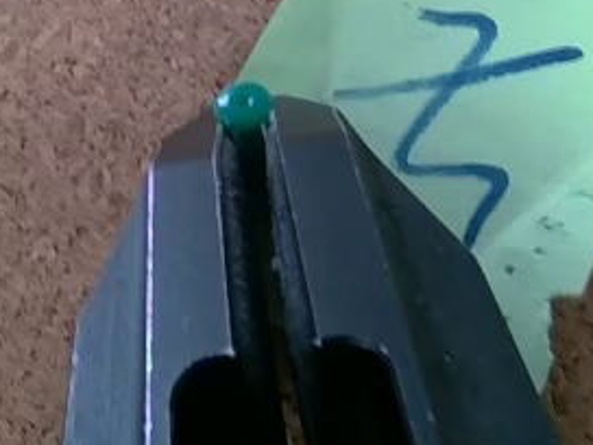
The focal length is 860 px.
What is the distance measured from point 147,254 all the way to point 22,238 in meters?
0.046

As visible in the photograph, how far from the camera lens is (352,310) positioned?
6.8cm

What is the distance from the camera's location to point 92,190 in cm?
11.7

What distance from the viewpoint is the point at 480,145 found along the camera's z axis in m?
0.116

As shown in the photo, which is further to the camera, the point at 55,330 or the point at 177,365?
the point at 55,330

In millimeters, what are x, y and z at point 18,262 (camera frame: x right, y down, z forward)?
(-37, 6, 113)

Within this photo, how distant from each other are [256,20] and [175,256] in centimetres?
6.2

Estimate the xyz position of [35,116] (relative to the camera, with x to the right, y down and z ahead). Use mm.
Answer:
(-38, -15, 121)

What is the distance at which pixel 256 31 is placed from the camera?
0.410 ft

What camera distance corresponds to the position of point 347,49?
0.122m

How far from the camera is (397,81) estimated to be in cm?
12.0

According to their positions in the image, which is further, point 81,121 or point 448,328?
point 81,121

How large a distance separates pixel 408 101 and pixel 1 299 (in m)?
0.061

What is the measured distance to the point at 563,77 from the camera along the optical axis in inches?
4.68

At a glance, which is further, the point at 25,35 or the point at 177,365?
the point at 25,35

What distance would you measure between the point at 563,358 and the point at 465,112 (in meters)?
0.033

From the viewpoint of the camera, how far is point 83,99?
12.2 centimetres

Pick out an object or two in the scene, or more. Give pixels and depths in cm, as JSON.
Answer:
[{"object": "green note", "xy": [513, 53], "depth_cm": 12.1}, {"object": "green pushpin", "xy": [245, 107], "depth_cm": 9.8}]
